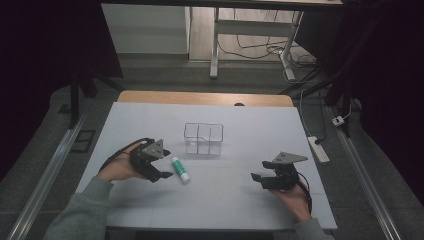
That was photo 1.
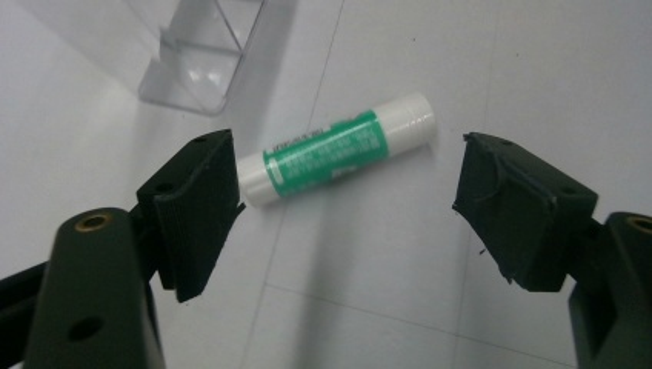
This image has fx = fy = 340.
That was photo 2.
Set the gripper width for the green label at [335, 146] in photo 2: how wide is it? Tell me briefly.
Somewhere near 0.9 inches.
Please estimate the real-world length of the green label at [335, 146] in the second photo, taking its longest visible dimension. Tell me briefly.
2.2 inches.
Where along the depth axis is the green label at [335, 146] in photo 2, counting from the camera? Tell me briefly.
Approximately 6.0 inches.
